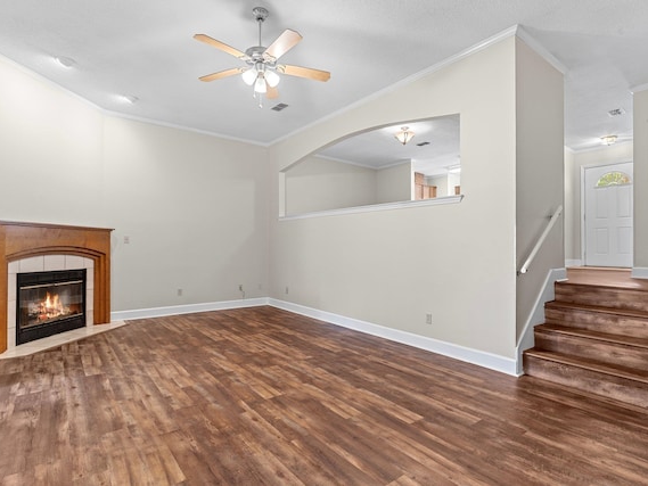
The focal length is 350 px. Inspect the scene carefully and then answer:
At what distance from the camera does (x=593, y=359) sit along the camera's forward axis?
3137 millimetres

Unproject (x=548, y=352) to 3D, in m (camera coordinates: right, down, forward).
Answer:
(2.15, 1.05, 3.37)

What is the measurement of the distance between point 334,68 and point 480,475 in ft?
13.1

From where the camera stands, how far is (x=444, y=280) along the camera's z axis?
3949 millimetres

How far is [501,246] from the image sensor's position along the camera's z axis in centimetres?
345

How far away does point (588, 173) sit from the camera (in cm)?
725

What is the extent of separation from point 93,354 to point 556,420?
4416 millimetres

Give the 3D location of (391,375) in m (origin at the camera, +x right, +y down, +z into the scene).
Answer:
(0.63, 1.24, 3.30)

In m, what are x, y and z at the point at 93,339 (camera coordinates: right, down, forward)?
(-2.94, 1.24, 4.50)

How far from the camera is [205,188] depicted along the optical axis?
21.0ft

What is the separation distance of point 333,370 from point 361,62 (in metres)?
3.32

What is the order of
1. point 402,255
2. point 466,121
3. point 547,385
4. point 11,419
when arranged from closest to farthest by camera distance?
point 11,419, point 547,385, point 466,121, point 402,255

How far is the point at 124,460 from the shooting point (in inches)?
78.5

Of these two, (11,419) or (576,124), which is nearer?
(11,419)

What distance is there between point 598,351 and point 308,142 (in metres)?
4.85

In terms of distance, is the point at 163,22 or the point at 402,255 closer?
the point at 163,22

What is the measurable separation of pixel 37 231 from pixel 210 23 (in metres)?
3.36

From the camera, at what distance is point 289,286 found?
6.53 m

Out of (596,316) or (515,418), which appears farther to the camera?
(596,316)

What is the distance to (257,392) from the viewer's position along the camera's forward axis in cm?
293

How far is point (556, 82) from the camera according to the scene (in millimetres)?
3961

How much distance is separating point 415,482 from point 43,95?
5.79m

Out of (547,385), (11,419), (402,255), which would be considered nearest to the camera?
(11,419)
